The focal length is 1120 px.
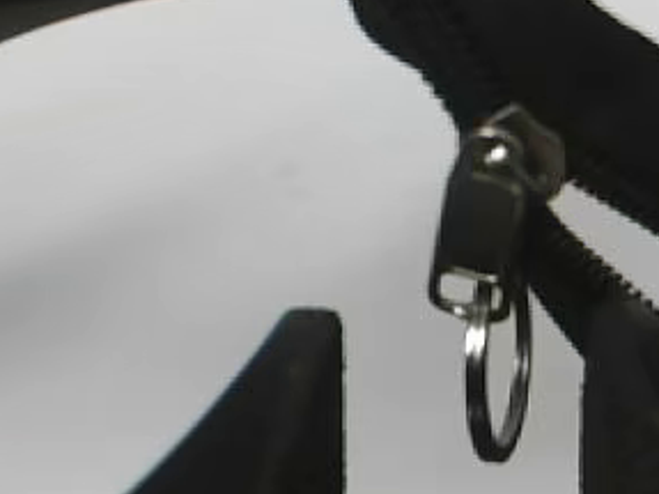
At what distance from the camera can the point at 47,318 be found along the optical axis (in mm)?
370

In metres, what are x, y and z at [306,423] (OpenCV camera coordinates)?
(-0.002, 0.015, 0.098)

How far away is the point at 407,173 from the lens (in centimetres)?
35.1

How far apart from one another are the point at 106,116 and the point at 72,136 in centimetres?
1.4

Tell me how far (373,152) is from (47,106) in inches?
5.17

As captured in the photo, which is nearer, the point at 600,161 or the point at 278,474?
the point at 278,474

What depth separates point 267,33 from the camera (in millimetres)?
404

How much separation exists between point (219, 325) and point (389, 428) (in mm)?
66

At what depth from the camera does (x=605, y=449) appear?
0.350ft

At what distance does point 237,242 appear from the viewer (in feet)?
1.180

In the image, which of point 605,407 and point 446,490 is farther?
point 446,490

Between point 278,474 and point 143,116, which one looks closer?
point 278,474

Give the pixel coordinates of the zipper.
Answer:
(492,210)

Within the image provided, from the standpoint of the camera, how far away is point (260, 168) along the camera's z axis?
372 mm

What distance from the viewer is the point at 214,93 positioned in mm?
397

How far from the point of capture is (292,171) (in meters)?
0.367

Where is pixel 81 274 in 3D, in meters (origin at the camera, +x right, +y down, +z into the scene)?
(-0.078, 0.008, 0.375)

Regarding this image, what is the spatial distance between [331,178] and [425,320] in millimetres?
63
